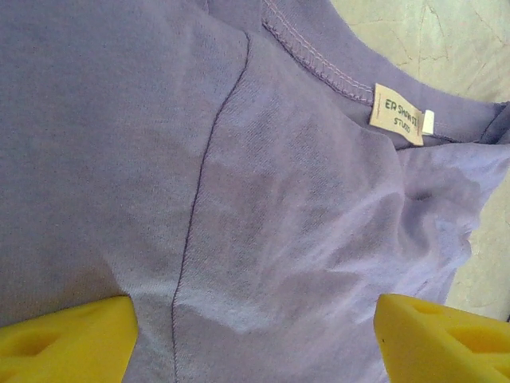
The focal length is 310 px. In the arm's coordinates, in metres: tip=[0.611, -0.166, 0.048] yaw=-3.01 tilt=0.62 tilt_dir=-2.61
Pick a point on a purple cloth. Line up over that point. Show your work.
Purple cloth: pixel (195, 165)
Where the gripper would land: (234, 294)
Gap right in the image ≈ -0.009 m
Gap up in the image ≈ 0.043 m
Image right, in the arm's axes = (cos(yaw), sin(yaw)) = (cos(-3.01), sin(-3.01)) = (-0.991, -0.131)
Image up, in the arm's axes = (-sin(yaw), cos(yaw)) = (0.131, -0.991)
Move = gap right × image right + gap up × image up = -0.009 × (-0.991, -0.131) + 0.043 × (0.131, -0.991) = (0.015, -0.041) m
New position = tip + move = (0.611, -0.166) + (0.015, -0.041) = (0.626, -0.207) m
Distance to move = √(0.015² + (-0.041)²) = 0.044 m
Already lined up (within 0.02 m)? 0.044 ≥ 0.02, so no
